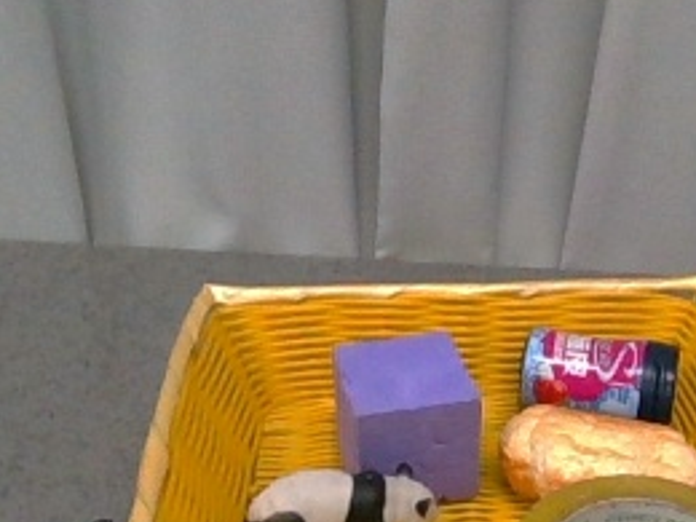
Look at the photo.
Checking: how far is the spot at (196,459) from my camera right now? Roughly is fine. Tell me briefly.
The spot at (196,459) appears at a camera distance of 47cm.
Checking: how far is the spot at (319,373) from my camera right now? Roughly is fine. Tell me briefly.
The spot at (319,373) appears at a camera distance of 58cm.
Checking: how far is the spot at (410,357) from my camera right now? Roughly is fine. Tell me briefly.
The spot at (410,357) appears at a camera distance of 50cm.
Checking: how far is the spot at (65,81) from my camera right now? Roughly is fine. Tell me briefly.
The spot at (65,81) appears at a camera distance of 71cm.
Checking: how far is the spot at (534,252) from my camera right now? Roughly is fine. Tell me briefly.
The spot at (534,252) appears at a camera distance of 72cm.
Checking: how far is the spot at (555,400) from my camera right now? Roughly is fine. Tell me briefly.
The spot at (555,400) appears at a camera distance of 52cm.
